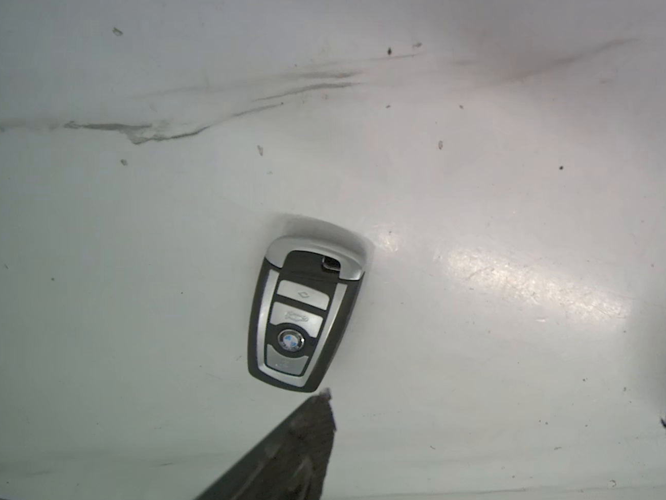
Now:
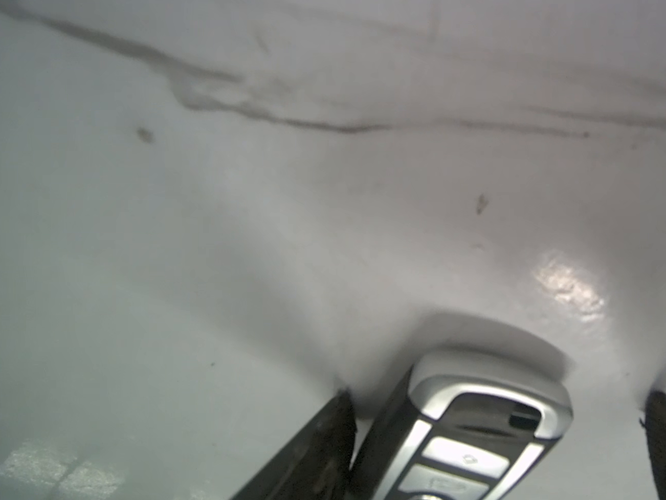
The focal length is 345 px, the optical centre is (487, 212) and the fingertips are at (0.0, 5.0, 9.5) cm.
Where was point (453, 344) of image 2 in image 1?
[289, 235]
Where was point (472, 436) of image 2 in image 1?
[302, 278]
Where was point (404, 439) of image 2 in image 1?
[265, 284]
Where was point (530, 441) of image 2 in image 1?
[338, 281]
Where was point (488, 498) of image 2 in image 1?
[325, 327]
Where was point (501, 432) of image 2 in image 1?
[318, 274]
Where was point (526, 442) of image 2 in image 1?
[335, 282]
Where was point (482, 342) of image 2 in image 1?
[304, 231]
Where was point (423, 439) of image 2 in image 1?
[276, 283]
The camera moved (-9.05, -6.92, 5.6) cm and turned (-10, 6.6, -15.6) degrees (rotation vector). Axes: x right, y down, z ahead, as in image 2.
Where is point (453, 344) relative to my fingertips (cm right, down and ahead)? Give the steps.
Same point in image 1: (289, 235)
Lens distortion: small
Without the rotation = (289, 235) rotated by (10, -6.6, 15.6) degrees = (238, 109)
Shift in y = 109 - 344 = -235 px
Pixels from centre = 109 - 212 = -103 px
Depth = (focal length * move down - pixels from centre * move ahead) / shift = (345 * (-6.92) - (-103) * 5.6) / (-235) = (-2387.4 - (-576.8)) / (-235) = -1810.6 / (-235) = 7.7 cm
Right of the camera ≈ -0.8 cm
Down from the camera ≈ 2.8 cm
Offset = (right, down, depth) - fingertips = (-0.8, 2.8, 7.7) - (0.0, 5.0, 9.5) = (-0.8, -2.2, -1.8) cm
Would the fingertips close on that exact spot? no
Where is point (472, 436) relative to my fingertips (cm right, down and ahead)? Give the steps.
Same point in image 1: (302, 278)
Lens distortion: small
Without the rotation = (302, 278) rotated by (10, -6.6, 15.6) degrees = (245, 159)
Shift in y = 159 - 436 = -277 px
Pixels from centre = 159 - 212 = -53 px
Depth = (focal length * move down - pixels from centre * move ahead) / shift = (345 * (-6.92) - (-53) * 5.6) / (-277) = (-2387.4 - (-296.8)) / (-277) = -2090.6 / (-277) = 7.5 cm
Right of the camera ≈ -0.3 cm
Down from the camera ≈ 4.6 cm
Offset = (right, down, depth) - fingertips = (-0.3, 4.6, 7.5) - (0.0, 5.0, 9.5) = (-0.3, -0.4, -2.0) cm
Would the fingertips close on that exact spot? maybe
